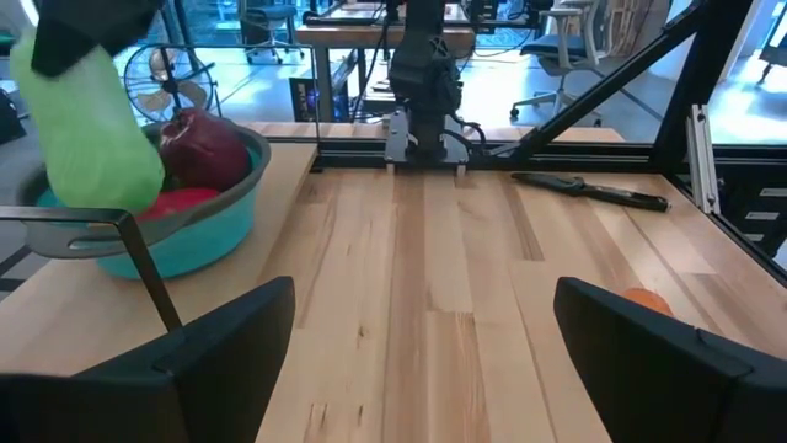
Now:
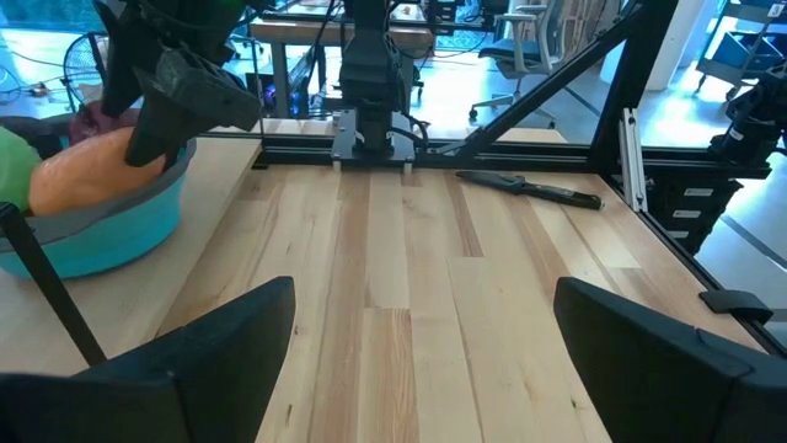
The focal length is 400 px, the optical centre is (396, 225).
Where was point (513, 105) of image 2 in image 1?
[569, 105]
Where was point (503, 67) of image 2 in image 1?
[546, 63]
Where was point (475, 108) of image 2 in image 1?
[516, 107]
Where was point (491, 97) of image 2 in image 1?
[533, 95]
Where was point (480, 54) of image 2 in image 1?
[521, 52]
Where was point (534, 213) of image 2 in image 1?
[595, 216]
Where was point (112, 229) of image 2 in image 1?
[194, 232]
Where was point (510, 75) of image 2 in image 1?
[554, 72]
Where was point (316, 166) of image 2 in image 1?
[370, 169]
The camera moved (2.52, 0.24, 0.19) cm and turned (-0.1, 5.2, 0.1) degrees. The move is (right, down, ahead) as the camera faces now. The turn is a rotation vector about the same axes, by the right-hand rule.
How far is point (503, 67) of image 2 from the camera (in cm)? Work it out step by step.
Match in image 1: (546, 63)
Lens distortion: small
Corrected for the turn = (546, 63) rotated by (0.1, -5.2, -0.1) degrees = (506, 67)
Disparity in x = 506 - 503 = 3 px, too small to triangulate
Depth ≈ 322.6 cm
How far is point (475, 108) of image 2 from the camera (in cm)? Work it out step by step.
Match in image 1: (516, 107)
Lens distortion: small
Corrected for the turn = (516, 107) rotated by (0.1, -5.2, -0.1) degrees = (477, 109)
Disparity in x = 477 - 475 = 2 px, too small to triangulate
Depth ≈ 310.7 cm
